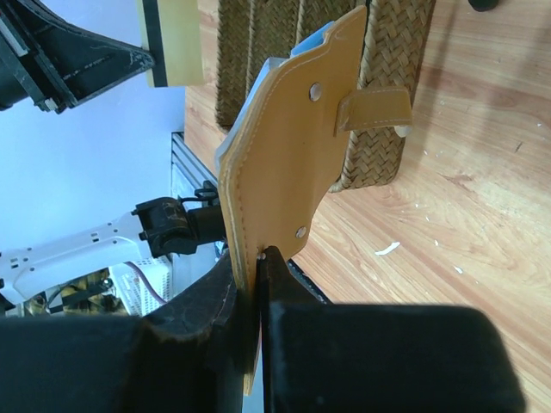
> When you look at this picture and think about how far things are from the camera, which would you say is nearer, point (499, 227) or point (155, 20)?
point (499, 227)
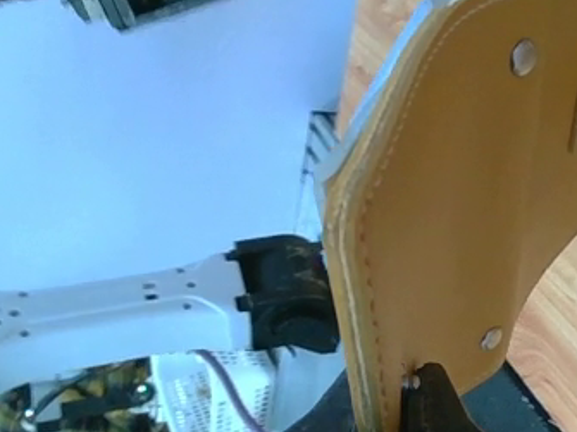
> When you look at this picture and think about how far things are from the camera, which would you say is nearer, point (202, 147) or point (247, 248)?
point (247, 248)
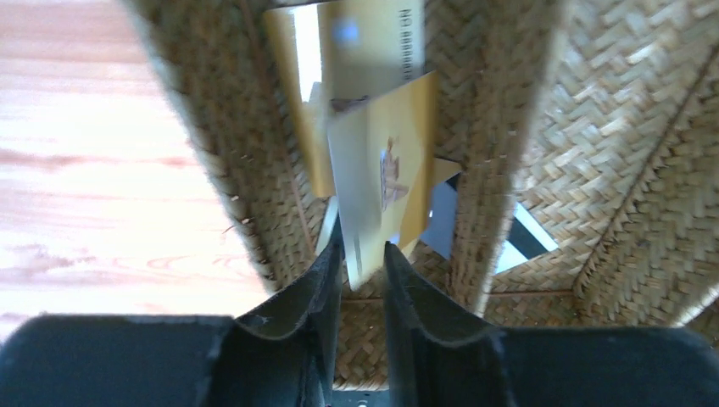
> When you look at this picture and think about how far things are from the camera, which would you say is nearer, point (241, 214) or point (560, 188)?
point (241, 214)
